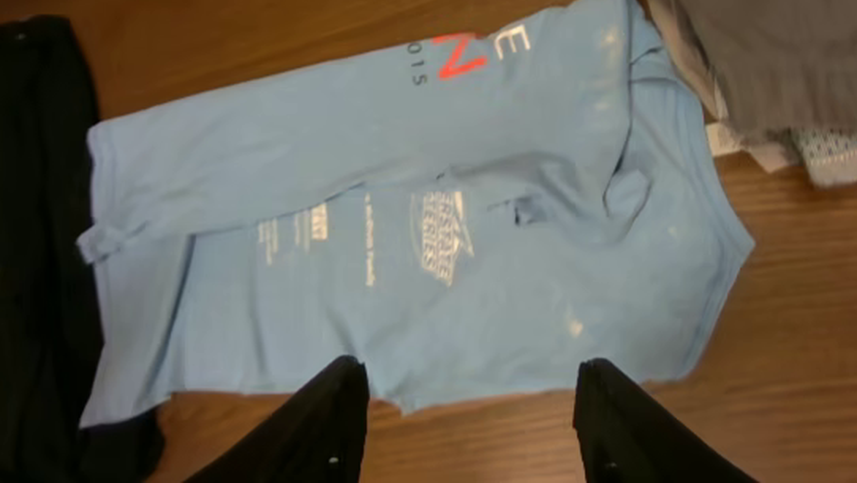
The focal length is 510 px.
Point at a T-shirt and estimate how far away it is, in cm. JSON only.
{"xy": [517, 244], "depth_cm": 46.4}
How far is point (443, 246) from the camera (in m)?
0.49
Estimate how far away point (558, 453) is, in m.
0.44
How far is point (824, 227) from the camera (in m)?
0.39
